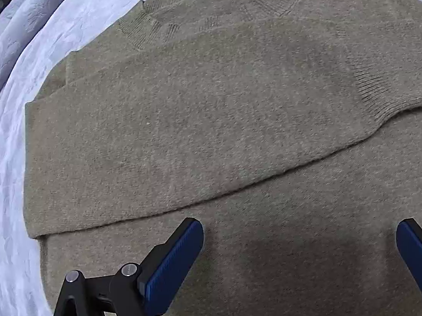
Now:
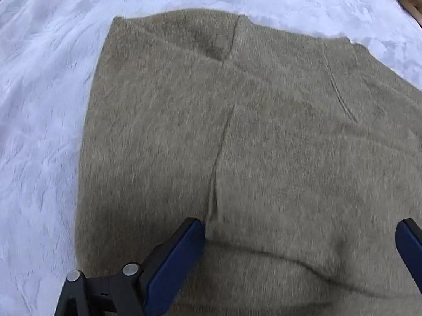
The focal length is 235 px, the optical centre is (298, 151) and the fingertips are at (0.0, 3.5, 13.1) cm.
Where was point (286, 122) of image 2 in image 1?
[91, 93]
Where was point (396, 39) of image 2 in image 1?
out of view
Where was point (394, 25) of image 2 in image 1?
out of view
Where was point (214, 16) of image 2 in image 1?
[58, 65]
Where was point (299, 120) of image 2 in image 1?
[98, 84]
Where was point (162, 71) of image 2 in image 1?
[44, 113]
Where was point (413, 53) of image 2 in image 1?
out of view
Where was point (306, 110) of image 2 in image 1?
[101, 74]
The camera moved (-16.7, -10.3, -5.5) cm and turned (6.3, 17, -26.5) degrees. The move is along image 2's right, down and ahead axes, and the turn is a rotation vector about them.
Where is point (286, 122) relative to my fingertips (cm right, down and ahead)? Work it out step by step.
Match in image 1: (91, 93)
Lens distortion: too large to triangulate
Depth ≈ 15.0 cm
Right of the camera = (x − centre x) × depth ÷ focal length = (286 − 298) × 15.0 ÷ 235 = -0.8 cm
Down from the camera = (y − centre y) × depth ÷ focal length = (122 − 151) × 15.0 ÷ 235 = -1.9 cm
From the fingertips = (right, down, depth) − fingertips = (-0.8, -1.9, 15.0) − (0.0, 3.5, 13.1) = (-0.8, -5.4, 1.9) cm
Would the fingertips close on that exact spot? no
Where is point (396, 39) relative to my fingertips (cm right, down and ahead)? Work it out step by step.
Match in image 1: out of view, so can't triangulate
Depth ≈ 23.8 cm
Right of the camera ≈ 11.5 cm
Down from the camera ≈ -13.2 cm
From the fingertips = (right, down, depth) − fingertips = (11.5, -13.2, 23.8) − (0.0, 3.5, 13.1) = (11.5, -16.7, 10.7) cm
Would the fingertips close on that exact spot? no
